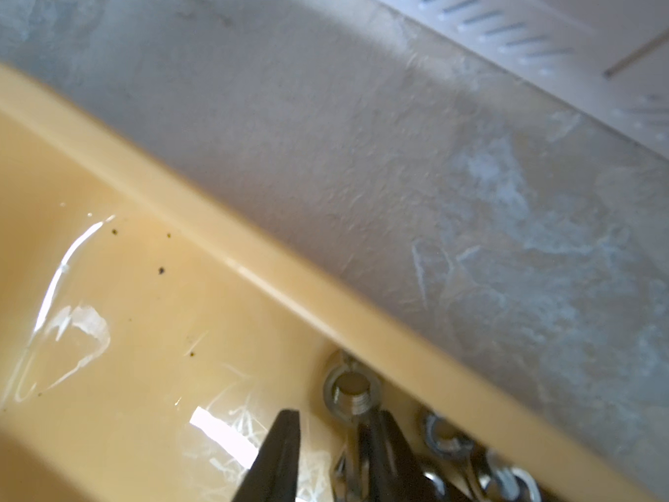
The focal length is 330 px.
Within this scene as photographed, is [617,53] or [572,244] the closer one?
[617,53]

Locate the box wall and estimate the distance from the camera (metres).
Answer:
(224, 237), 0.042 metres

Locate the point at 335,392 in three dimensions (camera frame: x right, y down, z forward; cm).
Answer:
(0.0, 4.0, 10.4)

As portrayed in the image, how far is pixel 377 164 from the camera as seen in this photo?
4.16 inches

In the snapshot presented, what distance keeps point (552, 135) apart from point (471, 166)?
0.082 feet

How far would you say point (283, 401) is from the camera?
4.35 inches

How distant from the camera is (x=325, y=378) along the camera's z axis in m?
0.106

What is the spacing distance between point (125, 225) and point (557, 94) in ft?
0.464

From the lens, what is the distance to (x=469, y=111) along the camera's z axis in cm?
10.2

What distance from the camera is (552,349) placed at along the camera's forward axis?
104 mm

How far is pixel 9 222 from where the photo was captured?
0.095 m

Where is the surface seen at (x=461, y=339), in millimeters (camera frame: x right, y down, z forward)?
(40, 26, 106)

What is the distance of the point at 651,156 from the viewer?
98mm

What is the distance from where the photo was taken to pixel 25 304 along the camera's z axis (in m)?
0.114

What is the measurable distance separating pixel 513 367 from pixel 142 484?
0.429 feet

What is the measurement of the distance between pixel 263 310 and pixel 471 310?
0.067 metres

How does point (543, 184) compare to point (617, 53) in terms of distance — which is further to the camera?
point (543, 184)
